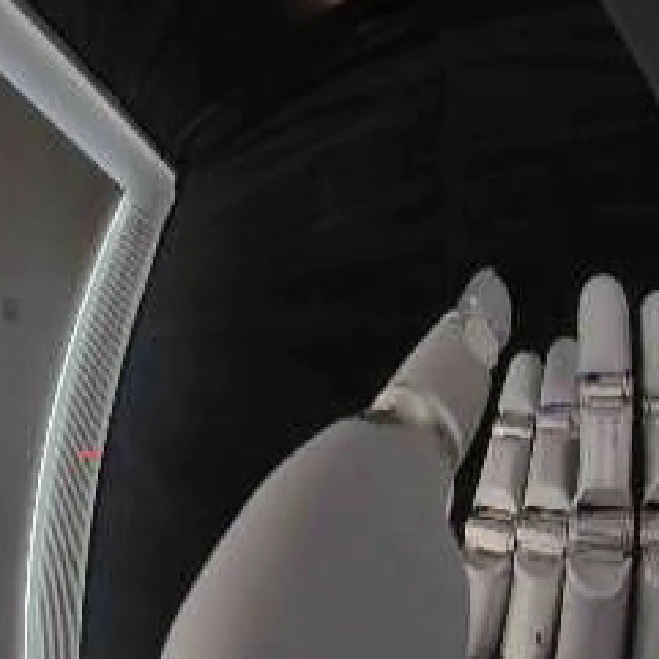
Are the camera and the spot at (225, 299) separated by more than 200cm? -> no
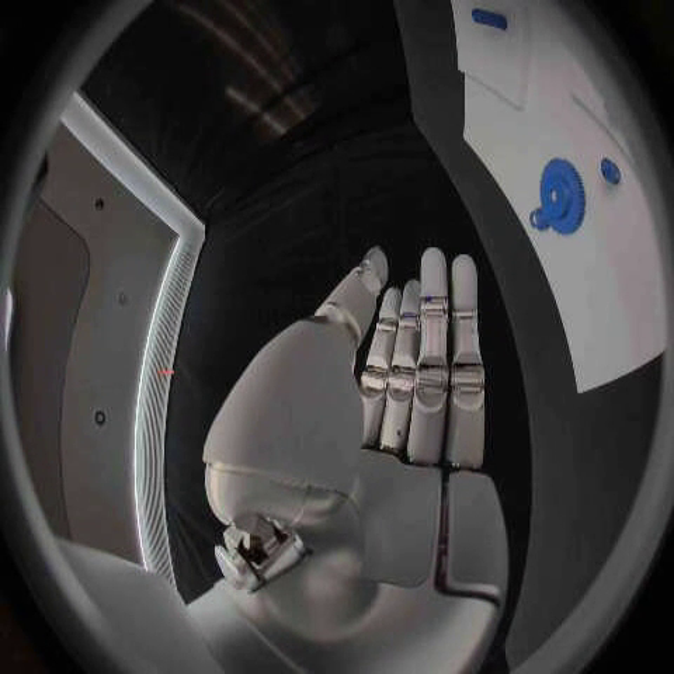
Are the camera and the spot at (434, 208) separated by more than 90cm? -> no
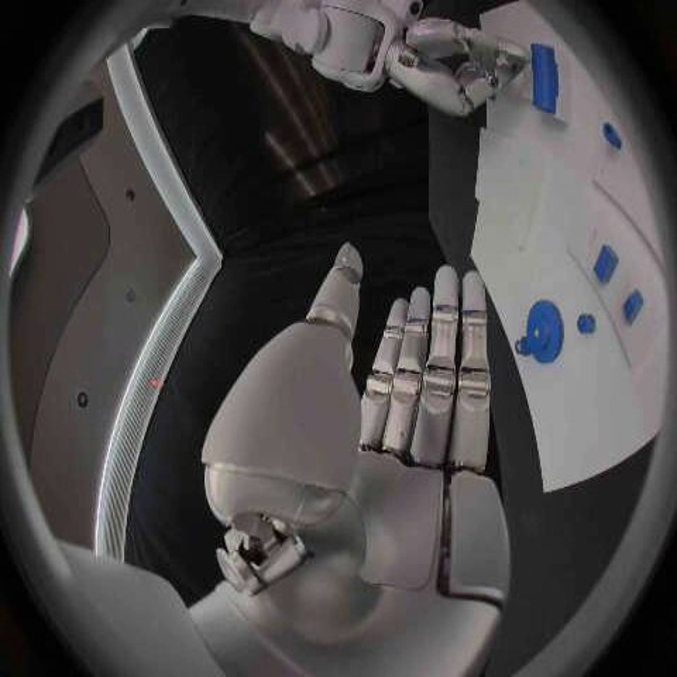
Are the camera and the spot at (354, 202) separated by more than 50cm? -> yes
